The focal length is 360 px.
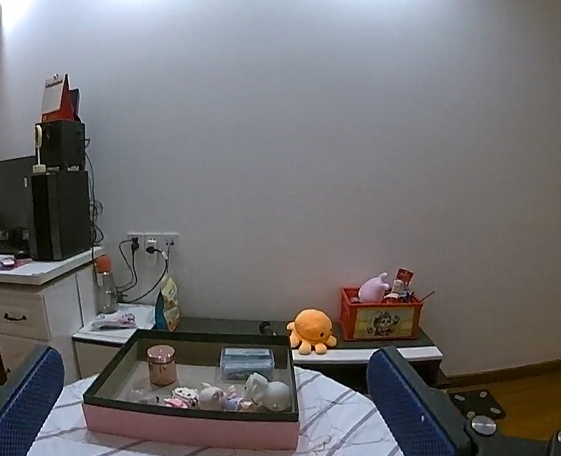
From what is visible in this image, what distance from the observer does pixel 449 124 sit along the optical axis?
1.50 metres

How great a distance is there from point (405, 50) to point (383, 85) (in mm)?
225

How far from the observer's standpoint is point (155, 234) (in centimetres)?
153.6

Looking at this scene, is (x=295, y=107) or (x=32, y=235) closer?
(x=32, y=235)

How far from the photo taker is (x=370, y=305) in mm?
1367

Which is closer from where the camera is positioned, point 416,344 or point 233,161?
point 416,344

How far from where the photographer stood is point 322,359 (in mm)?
1221

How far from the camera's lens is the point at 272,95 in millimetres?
1475

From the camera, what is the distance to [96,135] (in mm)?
1483

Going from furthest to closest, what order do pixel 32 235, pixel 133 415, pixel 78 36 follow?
pixel 78 36, pixel 32 235, pixel 133 415

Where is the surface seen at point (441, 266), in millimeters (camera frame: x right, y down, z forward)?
(762, 168, 1572)

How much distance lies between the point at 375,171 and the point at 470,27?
95.3 centimetres

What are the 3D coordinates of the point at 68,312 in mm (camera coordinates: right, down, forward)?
(-807, 326, 1197)

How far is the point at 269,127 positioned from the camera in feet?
4.89

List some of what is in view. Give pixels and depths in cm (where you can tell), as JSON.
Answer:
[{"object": "low cabinet", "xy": [368, 344]}, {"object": "pink box", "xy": [191, 426], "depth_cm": 37.7}]

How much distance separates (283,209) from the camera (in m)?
1.53

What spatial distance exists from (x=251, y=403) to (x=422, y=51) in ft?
5.34

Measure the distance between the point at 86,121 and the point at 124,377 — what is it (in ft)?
4.55
